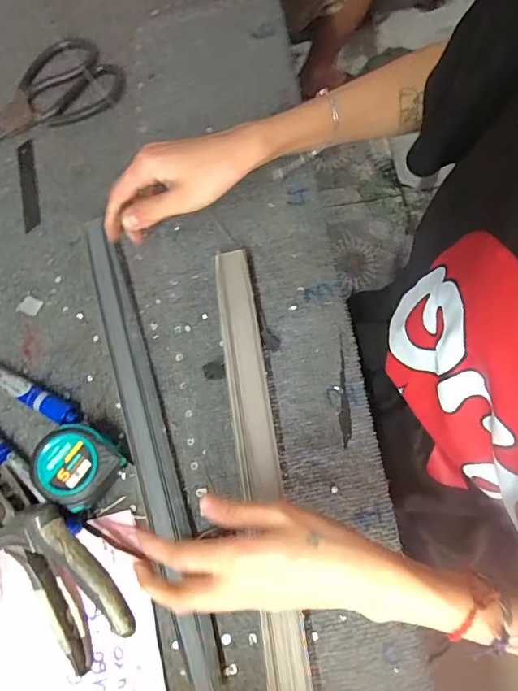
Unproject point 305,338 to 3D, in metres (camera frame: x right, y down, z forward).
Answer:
(0.043, -0.006, 0.433)

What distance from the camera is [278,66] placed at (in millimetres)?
491

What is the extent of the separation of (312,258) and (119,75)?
11.24 inches

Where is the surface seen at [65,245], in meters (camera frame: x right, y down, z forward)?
(-0.188, -0.097, 0.460)

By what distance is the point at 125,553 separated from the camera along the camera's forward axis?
393 mm

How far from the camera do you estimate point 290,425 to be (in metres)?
0.416

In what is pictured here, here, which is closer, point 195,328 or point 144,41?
point 195,328

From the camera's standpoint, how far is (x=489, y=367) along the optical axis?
0.243 metres

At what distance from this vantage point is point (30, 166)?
0.481 metres

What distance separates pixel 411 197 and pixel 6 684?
1450 millimetres

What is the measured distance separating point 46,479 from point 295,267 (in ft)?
0.914

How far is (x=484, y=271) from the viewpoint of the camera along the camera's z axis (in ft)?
0.756

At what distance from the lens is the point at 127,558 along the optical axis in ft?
1.283

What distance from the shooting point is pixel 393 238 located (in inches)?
57.79

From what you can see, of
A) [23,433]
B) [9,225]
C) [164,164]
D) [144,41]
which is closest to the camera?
[164,164]

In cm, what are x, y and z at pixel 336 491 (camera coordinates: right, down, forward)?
(6.5, 12.3, 40.0)

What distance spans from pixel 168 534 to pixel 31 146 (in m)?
0.405

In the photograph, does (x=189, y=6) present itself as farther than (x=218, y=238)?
Yes

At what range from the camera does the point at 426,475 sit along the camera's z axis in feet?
1.337

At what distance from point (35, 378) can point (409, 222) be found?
1272mm

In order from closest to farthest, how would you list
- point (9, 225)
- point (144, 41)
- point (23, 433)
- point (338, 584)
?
point (338, 584) → point (23, 433) → point (9, 225) → point (144, 41)

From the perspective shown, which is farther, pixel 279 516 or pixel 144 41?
pixel 144 41

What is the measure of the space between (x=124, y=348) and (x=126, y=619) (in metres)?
0.218
